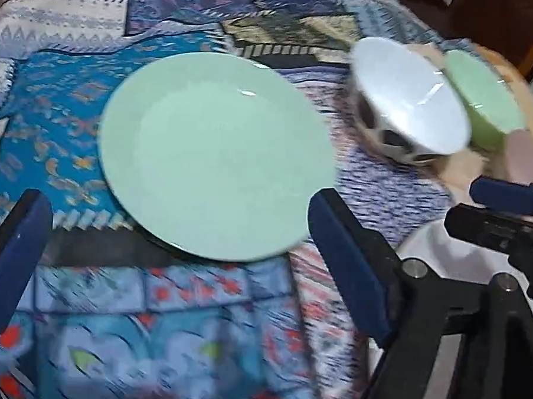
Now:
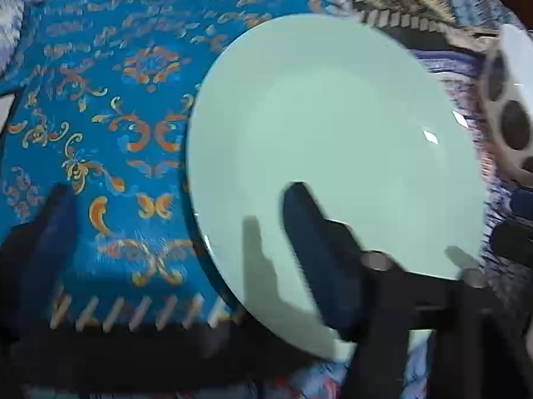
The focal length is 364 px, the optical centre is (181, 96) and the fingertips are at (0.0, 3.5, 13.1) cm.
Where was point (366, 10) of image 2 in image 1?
[244, 46]
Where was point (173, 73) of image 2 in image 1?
[101, 95]
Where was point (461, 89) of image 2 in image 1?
[327, 92]
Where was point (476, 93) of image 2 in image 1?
[343, 94]
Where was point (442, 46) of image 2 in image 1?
[311, 63]
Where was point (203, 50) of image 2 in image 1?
[121, 81]
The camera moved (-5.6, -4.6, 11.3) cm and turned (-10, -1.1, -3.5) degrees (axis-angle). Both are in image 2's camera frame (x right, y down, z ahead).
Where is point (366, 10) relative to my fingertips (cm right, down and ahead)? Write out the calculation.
Same point in image 1: (244, 46)
Lens distortion: too large to triangulate
Estimated depth ~ 22.6 cm
Right of the camera ~ 13.0 cm
Down from the camera ~ -6.0 cm
From the fingertips = (right, down, depth) - fingertips = (13.0, -6.0, 22.6) - (0.0, 3.5, 13.1) = (13.0, -9.5, 9.5) cm
Between the fingers? no
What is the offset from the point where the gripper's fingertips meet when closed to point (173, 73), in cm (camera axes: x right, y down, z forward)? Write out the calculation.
Same point in image 1: (101, 95)
Lens distortion: small
Without the rotation = (101, 95) rotated by (10, 1.1, 3.5) degrees = (109, 26)
Disparity in x = 109 - 173 = -64 px
Pixels from centre = 109 - 181 = -72 px
Depth = (focal length * move right - pixels from centre * move ahead) / disparity = (364 * (-5.6) - (-72) * 11.3) / (-64) = (-2038.4 - (-813.6)) / (-64) = -1224.8 / (-64) = 19.1 cm
Right of the camera = (x - centre x) * depth / focal length = (173 - 181) * 19.1 / 364 = -0.4 cm
Down from the camera = (y - centre y) * depth / focal length = (73 - 96) * 19.1 / 364 = -1.2 cm
From the fingertips = (right, down, depth) - fingertips = (-0.4, -1.2, 19.1) - (0.0, 3.5, 13.1) = (-0.4, -4.7, 6.0) cm
Between the fingers? no
